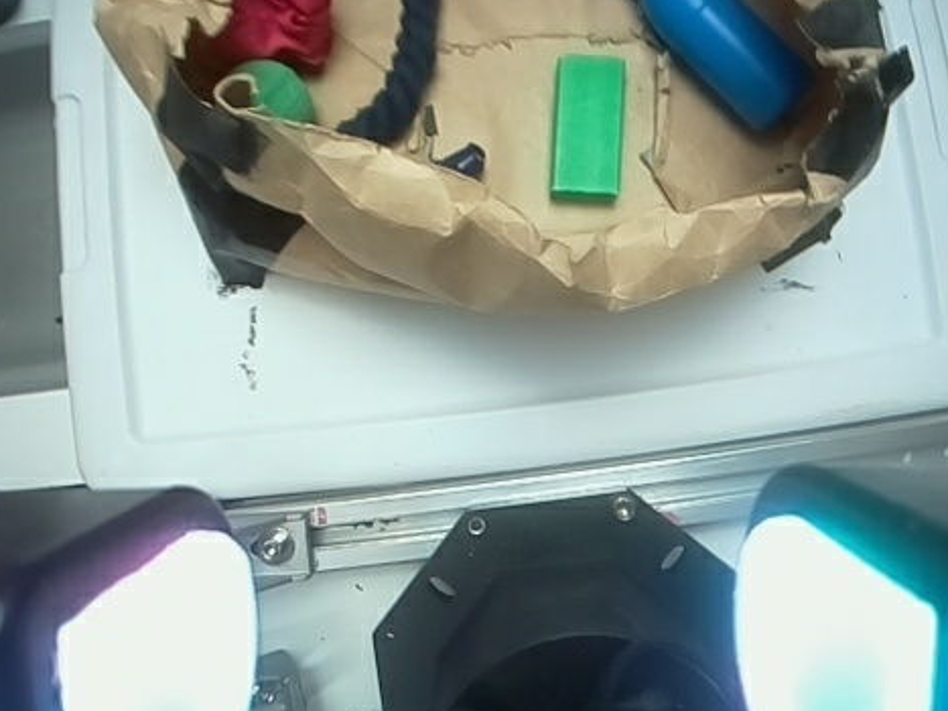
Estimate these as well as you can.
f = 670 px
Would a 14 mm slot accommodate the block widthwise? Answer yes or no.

no

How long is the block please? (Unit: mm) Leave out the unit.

65

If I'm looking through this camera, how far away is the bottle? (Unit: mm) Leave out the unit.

270

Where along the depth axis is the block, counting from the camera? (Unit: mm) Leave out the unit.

287

